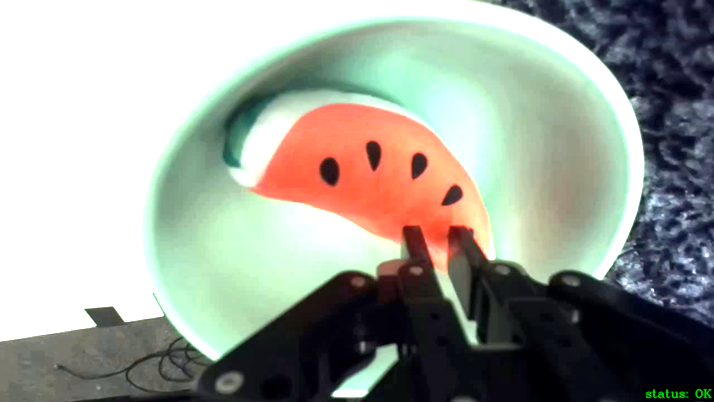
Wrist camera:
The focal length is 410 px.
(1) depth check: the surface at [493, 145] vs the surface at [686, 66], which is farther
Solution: surface at [493, 145]
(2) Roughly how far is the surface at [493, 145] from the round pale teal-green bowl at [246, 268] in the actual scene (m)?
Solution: 0.124
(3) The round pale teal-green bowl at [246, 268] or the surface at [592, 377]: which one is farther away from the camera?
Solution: round pale teal-green bowl at [246, 268]
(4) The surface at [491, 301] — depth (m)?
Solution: 0.117
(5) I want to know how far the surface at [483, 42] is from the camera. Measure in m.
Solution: 0.123
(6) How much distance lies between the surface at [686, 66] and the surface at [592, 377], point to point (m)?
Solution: 0.106
